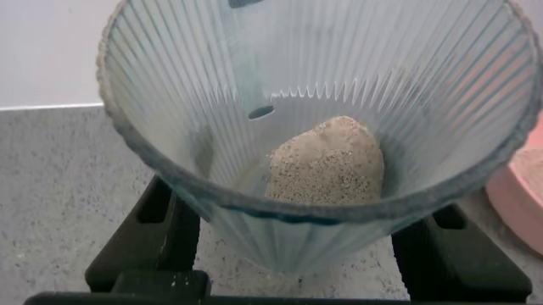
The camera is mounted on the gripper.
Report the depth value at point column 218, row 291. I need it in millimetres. 210 millimetres
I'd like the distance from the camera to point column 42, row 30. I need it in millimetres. 284 millimetres
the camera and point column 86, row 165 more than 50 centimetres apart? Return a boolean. false
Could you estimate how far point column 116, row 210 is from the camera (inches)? 10 inches
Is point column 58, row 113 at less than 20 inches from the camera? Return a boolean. true
